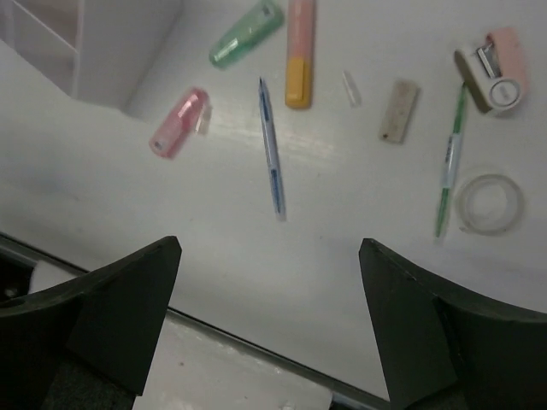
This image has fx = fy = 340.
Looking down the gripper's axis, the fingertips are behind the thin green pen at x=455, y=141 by 152 mm.
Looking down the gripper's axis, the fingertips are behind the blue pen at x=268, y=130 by 193 mm.
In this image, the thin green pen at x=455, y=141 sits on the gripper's right.
